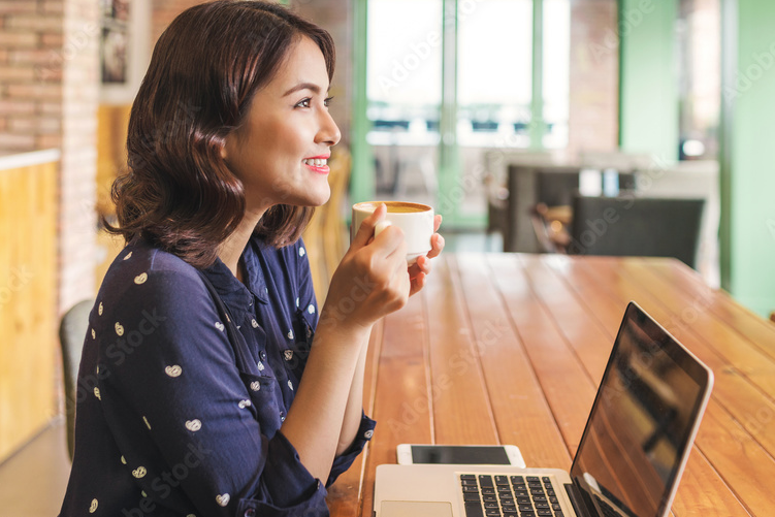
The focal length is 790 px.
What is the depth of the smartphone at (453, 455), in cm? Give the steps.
Edges: (396, 453), (522, 457)
Actual size across the view ~ 17.6 cm
Apparent size = sqrt((522 - 396)**2 + (457 - 453)**2) = 126 px
Distance = focal length * actual size / apparent size = 790 * 17.6 / 126 = 110.3 cm
